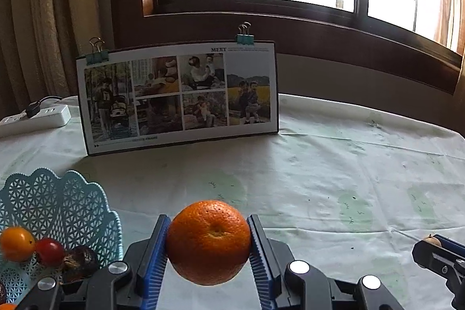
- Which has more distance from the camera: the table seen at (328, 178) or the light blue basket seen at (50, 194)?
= table
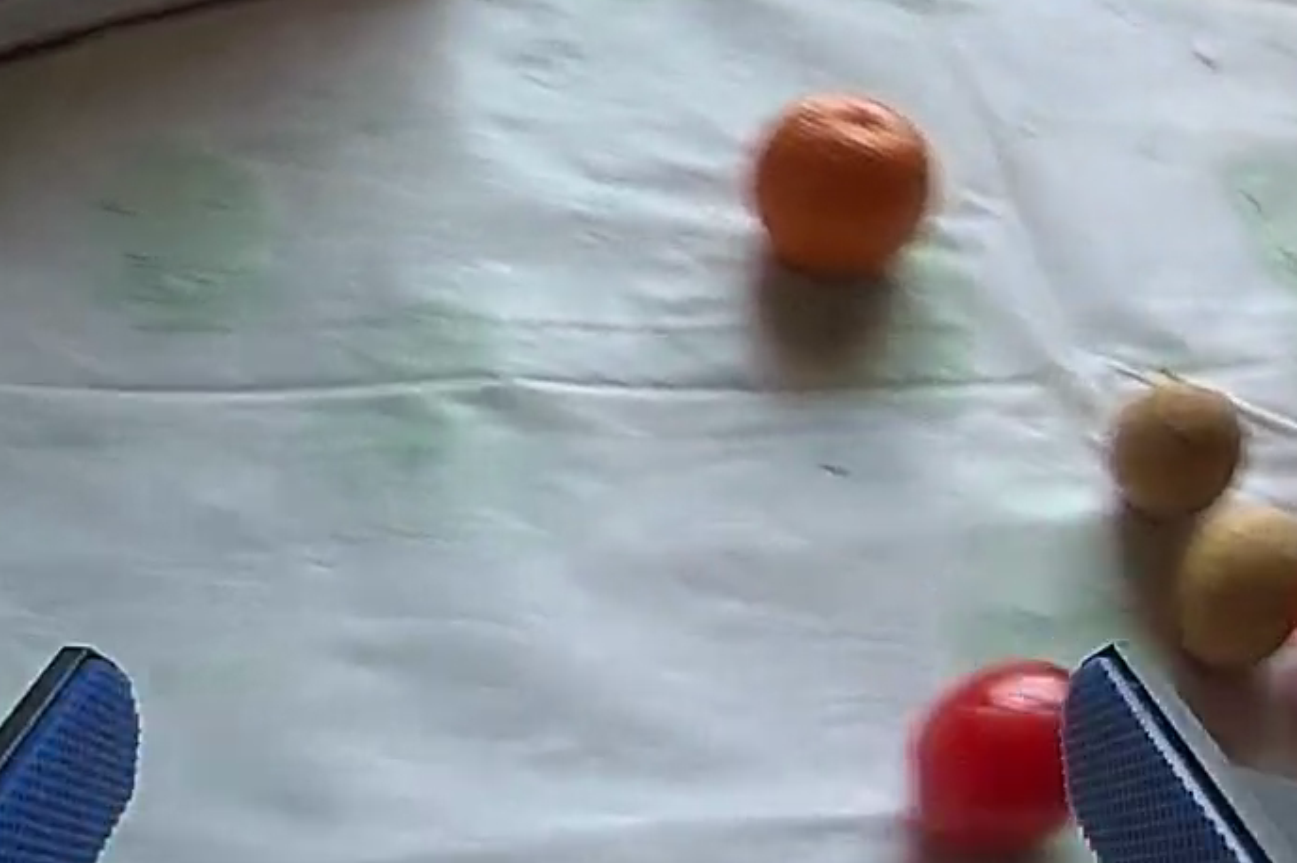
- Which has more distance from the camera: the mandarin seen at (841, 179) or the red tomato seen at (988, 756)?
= mandarin
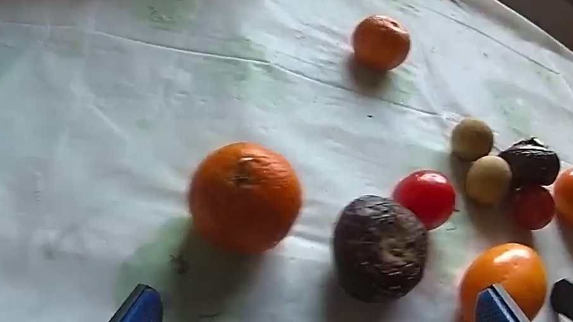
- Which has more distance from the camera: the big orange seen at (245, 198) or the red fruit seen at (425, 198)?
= red fruit
